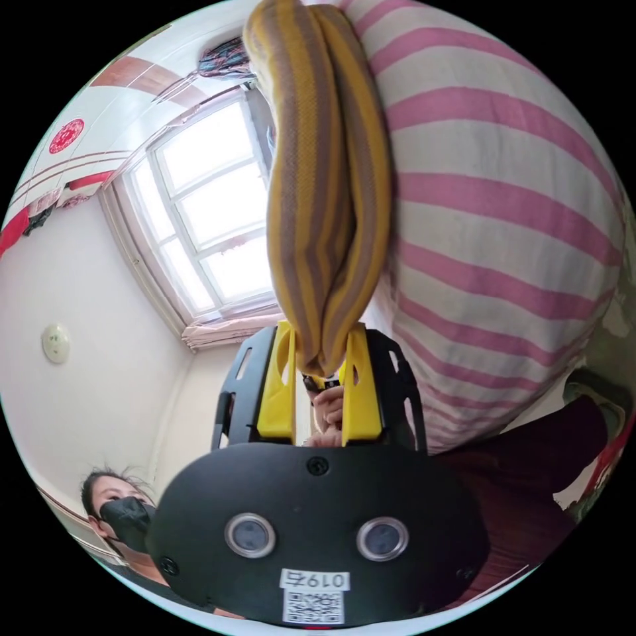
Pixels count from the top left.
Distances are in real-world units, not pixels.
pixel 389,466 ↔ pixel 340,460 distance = 1.5 cm
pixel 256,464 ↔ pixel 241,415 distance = 2.5 cm
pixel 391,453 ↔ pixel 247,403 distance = 5.7 cm
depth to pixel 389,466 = 4.3 cm
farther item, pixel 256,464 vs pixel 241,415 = pixel 241,415
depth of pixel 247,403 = 6.9 cm
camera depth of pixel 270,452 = 4.7 cm
